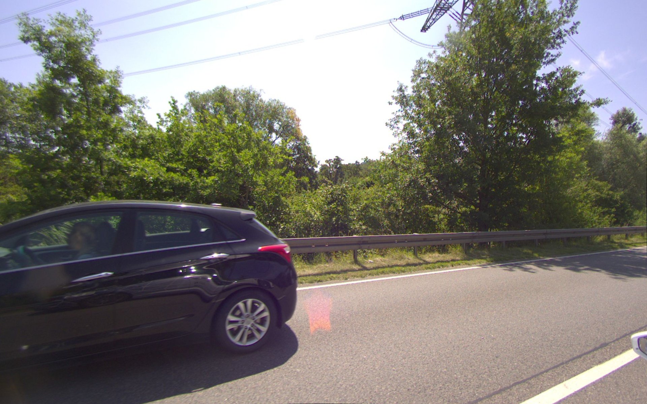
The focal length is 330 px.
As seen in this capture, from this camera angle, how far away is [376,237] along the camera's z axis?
7.94 meters

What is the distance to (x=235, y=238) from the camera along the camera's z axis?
136 inches

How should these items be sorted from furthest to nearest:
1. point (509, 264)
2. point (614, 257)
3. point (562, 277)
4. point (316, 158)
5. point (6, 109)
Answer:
point (316, 158)
point (6, 109)
point (614, 257)
point (509, 264)
point (562, 277)

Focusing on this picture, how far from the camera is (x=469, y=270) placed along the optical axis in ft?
25.0

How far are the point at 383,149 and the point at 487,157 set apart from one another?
19.5ft

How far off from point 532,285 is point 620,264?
4723mm

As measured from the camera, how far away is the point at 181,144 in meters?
11.9

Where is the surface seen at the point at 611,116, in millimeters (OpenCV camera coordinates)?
(36366, -10761, 42256)

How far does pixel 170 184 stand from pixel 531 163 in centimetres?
1448

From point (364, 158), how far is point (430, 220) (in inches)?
233

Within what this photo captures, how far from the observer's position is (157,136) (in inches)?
453

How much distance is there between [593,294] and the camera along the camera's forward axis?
574 cm

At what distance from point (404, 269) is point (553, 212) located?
14.1 metres

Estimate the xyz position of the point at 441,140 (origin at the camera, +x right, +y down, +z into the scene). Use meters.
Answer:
(4.98, -2.63, 14.27)

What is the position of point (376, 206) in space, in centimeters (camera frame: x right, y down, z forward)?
(205, 8, 1343)

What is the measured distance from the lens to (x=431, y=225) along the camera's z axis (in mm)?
17198

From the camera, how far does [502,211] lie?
13518 millimetres

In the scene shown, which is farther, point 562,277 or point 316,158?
point 316,158

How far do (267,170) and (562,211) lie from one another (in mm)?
15684

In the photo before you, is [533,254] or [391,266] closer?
[391,266]

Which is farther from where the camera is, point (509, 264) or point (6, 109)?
point (6, 109)

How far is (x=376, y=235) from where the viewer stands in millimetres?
7927

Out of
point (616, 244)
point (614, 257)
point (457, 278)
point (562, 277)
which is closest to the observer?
point (457, 278)
